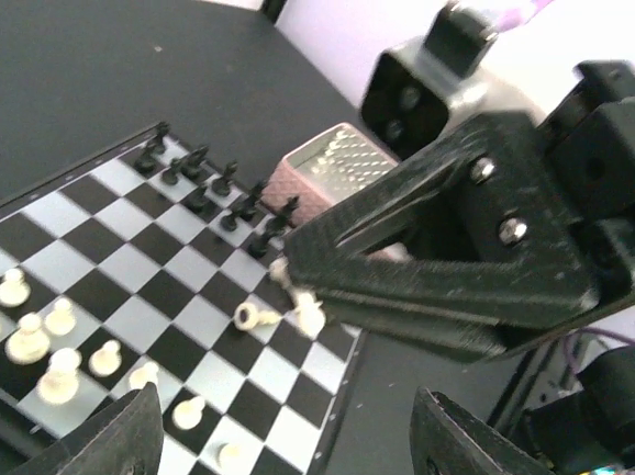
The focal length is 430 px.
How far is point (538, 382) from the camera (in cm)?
46.9
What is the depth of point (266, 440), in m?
0.272
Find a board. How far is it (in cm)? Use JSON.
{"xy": [109, 238], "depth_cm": 30.5}
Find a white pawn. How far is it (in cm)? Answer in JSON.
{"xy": [11, 293], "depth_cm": 24.2}
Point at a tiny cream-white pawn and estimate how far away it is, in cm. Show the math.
Pixel: (59, 320)
Edges: (52, 334), (71, 304)
Size in pixels = √((71 − 52)² + (334 − 304)²) = 36 px
True size ≈ 2.1 cm
Distance from the camera = focal length × true size / size in pixels = 430 × 2.1 / 36 = 25.1 cm
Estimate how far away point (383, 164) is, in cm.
53.6
